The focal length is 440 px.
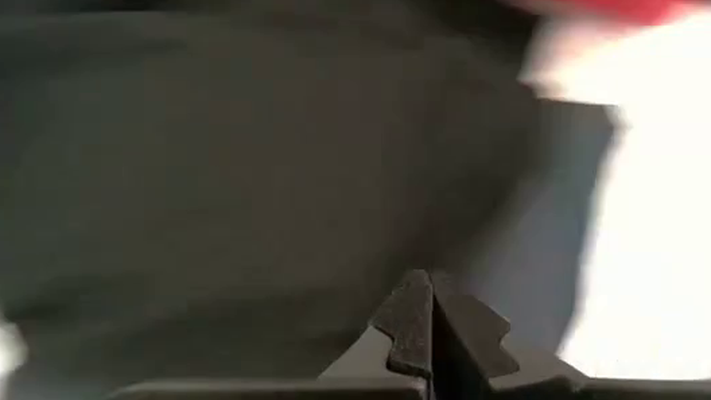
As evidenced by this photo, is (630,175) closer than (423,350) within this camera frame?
No

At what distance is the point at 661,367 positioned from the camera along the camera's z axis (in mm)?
251

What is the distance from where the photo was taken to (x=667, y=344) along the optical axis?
0.837 ft

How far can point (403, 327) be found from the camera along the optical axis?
72mm

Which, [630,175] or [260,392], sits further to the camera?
[630,175]

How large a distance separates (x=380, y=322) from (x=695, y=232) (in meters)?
0.301

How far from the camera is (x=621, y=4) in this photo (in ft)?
0.998

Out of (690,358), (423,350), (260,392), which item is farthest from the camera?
(690,358)

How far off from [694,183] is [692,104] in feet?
0.207

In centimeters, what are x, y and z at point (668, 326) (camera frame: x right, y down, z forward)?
(19.8, 8.0, 25.8)

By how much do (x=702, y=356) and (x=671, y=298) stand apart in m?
0.038

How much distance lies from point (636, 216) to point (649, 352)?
88mm

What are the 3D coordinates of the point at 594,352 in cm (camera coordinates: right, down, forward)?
(14.7, 9.3, 25.4)

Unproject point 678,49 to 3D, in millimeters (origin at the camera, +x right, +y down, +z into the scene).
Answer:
(247, -116, 319)

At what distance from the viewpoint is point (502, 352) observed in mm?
63

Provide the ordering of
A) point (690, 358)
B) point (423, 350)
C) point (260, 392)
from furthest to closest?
point (690, 358), point (423, 350), point (260, 392)

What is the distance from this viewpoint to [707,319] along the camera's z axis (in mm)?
258

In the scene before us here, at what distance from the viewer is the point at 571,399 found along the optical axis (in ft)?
0.120

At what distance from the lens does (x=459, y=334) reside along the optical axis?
70 mm

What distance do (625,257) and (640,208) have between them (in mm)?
38

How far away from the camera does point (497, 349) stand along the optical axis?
0.064 metres

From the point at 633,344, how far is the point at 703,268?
72mm
